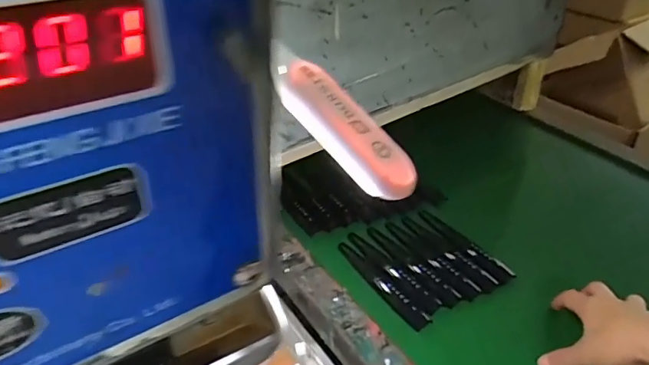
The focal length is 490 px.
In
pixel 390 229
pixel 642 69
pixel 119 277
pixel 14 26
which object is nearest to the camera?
pixel 14 26

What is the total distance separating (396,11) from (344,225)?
334 millimetres

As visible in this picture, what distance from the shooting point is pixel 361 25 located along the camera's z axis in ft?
2.322

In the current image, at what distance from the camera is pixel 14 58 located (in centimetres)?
8.5

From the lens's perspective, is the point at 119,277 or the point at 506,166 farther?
the point at 506,166

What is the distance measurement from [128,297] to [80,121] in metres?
0.054

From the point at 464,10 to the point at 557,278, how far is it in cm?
66.6

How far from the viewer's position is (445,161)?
3.993ft

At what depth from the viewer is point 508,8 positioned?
0.860 meters

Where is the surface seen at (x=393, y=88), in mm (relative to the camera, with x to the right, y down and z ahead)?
(114, -155, 809)

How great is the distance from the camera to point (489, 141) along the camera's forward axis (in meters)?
1.127

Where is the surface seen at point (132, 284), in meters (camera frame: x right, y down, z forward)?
(-0.051, 0.027, 0.130)

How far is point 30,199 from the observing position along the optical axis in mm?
102

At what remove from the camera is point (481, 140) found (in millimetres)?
1142

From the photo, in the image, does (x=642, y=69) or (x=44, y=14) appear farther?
(x=642, y=69)

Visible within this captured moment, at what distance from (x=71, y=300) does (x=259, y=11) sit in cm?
8.4

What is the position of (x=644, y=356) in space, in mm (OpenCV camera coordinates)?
(298, 163, 458)

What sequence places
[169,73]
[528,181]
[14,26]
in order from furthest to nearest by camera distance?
[528,181], [169,73], [14,26]

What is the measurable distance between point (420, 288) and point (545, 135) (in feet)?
1.794

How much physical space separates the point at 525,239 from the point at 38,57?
3.925 ft

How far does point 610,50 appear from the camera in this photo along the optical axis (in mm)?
1635

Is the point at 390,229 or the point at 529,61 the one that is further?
the point at 529,61

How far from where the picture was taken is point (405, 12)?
74.5cm
